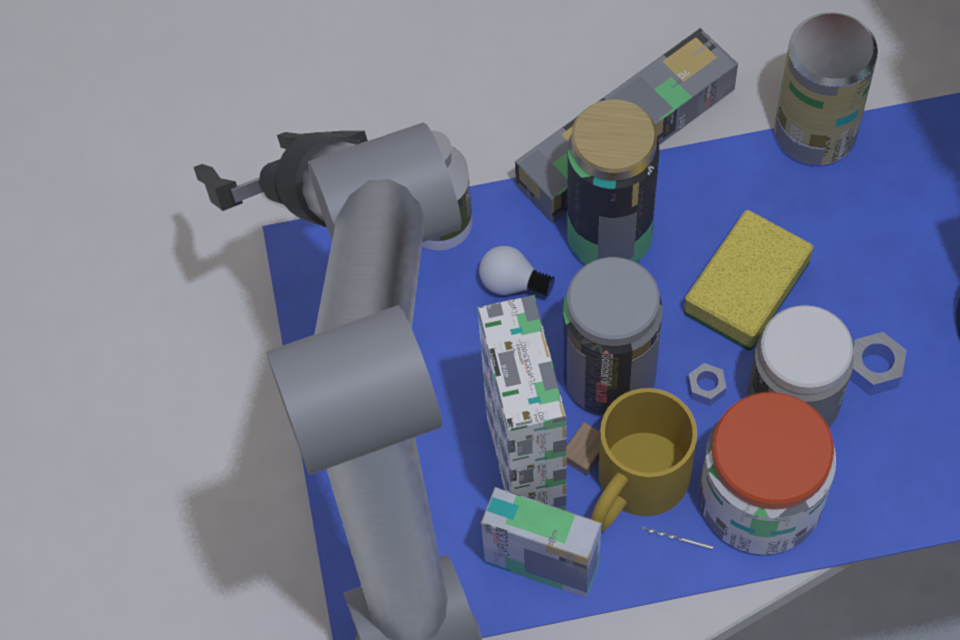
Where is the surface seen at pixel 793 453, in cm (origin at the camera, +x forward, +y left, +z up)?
(134.1, -21.4, -9.1)

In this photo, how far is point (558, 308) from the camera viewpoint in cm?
150.9

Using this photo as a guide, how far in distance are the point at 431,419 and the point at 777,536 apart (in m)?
0.445

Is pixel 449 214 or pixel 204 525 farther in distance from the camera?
pixel 204 525

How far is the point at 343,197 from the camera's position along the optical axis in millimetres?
1139

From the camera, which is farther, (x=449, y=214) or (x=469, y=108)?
(x=469, y=108)

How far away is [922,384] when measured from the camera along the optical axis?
147.0 cm

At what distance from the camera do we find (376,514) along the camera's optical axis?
1100mm

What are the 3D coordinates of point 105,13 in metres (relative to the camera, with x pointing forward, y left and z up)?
(1.651, 0.315, 0.257)

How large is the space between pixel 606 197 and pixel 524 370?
7.46 inches

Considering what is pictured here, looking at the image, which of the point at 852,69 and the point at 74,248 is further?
the point at 74,248

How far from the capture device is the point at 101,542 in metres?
1.442

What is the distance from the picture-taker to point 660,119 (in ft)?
5.038

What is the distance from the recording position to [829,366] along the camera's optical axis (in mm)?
1371

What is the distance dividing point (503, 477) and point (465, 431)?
0.059 meters

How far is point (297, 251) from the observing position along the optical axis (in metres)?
1.540

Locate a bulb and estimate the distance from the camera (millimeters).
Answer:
(512, 273), 1487 millimeters

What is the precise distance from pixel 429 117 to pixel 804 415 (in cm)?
42.5
